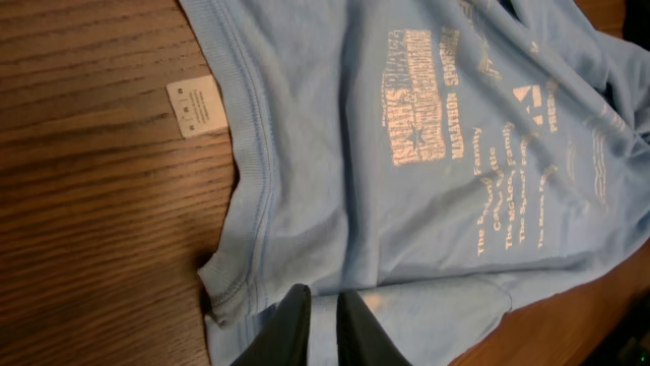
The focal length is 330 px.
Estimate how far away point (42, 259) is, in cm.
13.4
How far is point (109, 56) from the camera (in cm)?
13.9
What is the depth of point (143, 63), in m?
0.15
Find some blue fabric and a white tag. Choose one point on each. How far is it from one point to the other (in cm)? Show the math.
Blue fabric: at (439, 120), depth ~ 23.7 cm
White tag: at (195, 100), depth ~ 15.8 cm
Gap across the image ~ 14.4 cm
Depth gap = 23.7 - 15.8 = 7.9 cm
Total distance = sqrt(gap across the image**2 + depth gap**2) = sqrt(14.4**2 + 7.9**2) = 16.4 cm
